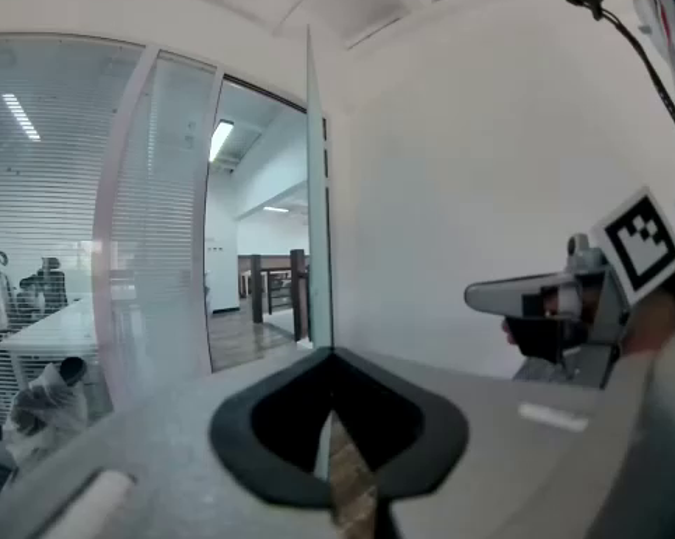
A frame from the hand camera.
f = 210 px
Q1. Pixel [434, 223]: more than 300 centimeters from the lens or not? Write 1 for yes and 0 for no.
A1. 0

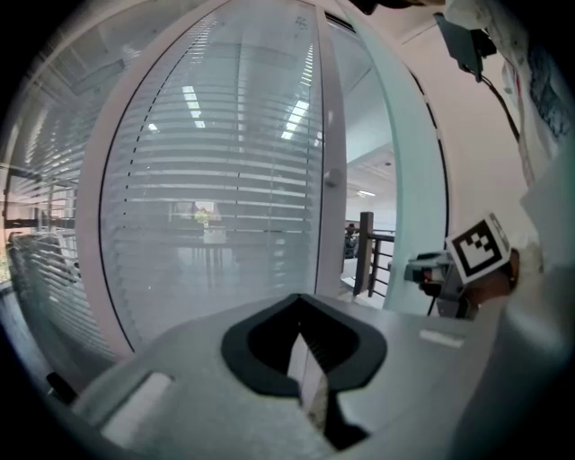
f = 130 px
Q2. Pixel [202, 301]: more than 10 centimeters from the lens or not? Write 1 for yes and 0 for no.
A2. 1

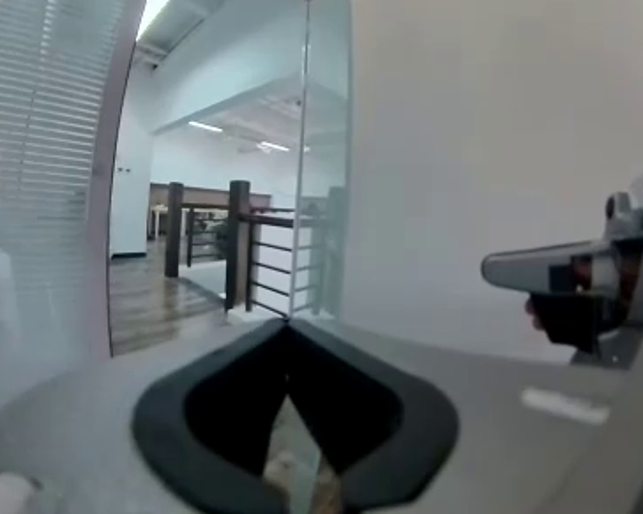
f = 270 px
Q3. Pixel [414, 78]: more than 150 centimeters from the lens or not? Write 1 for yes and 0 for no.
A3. 0

